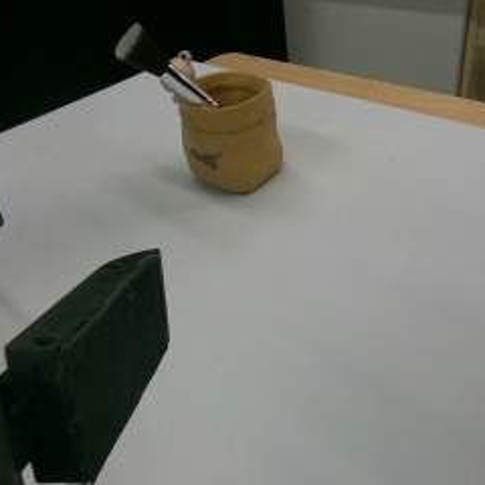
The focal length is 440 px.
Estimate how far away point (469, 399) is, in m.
0.215
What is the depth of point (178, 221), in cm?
34.7
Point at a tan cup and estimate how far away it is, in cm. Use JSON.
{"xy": [231, 146], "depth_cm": 33.6}
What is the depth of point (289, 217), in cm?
33.8
